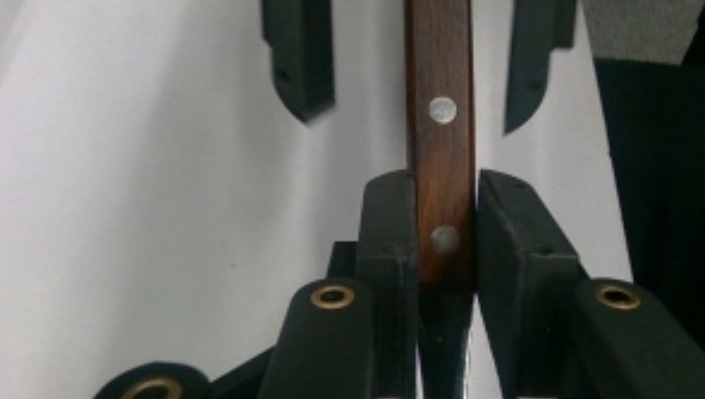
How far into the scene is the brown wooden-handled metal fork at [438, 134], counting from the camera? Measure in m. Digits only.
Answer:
0.094
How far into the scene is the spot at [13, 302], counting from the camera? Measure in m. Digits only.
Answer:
0.175
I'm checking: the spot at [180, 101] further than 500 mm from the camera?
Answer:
No.
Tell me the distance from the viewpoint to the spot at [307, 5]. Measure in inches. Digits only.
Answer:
4.8
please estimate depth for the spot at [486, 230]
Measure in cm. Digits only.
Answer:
8.7
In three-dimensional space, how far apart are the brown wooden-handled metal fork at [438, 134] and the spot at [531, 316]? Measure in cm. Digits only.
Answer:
3.7
